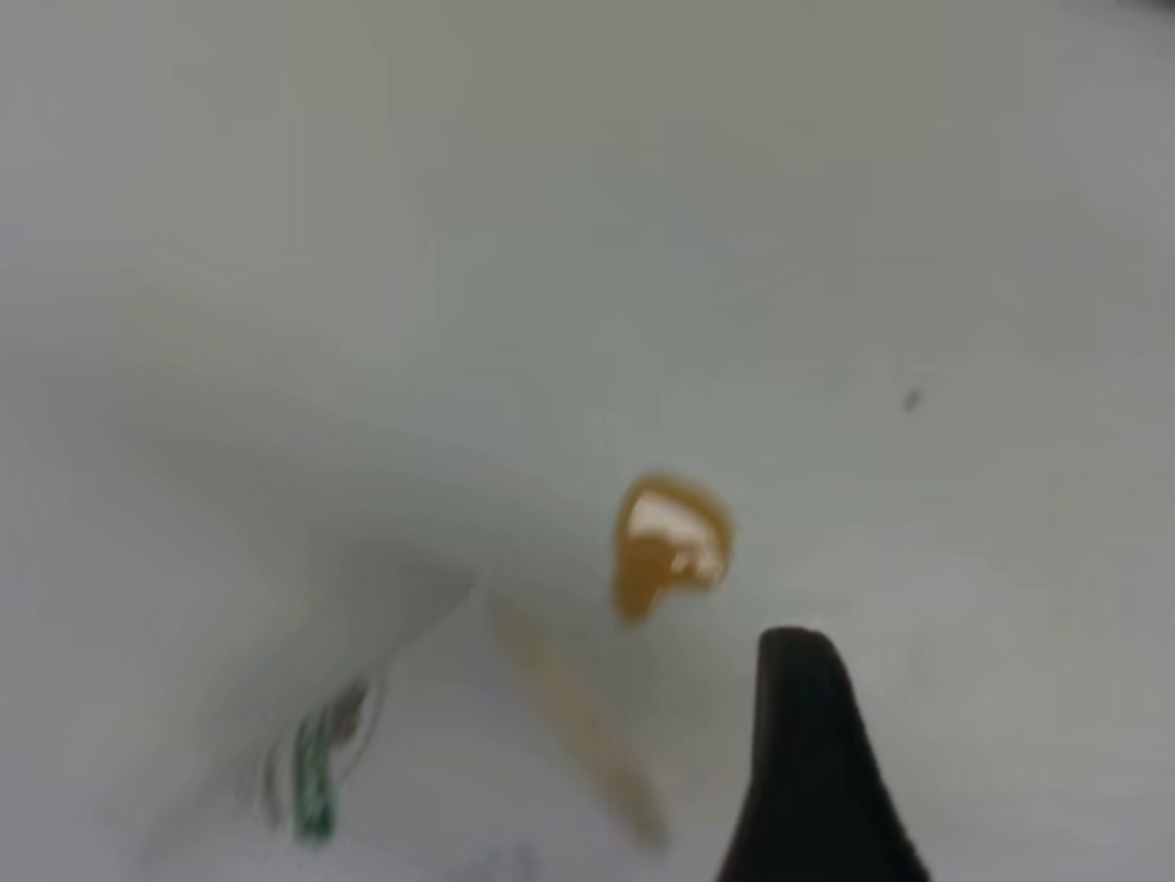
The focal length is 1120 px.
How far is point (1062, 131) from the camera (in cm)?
38.3
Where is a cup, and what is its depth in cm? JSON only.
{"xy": [338, 774], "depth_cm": 34.8}
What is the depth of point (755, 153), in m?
0.38
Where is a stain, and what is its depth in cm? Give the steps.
Location: (671, 542)
Edge pixels: (615, 548), (731, 548)
Span in the image = 731 − 615 = 116 px
Real span ≈ 3.7 cm
Depth = focal length × real span / span in the image = 1120 × 3.7 / 116 = 35.7 cm
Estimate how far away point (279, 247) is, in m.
0.36
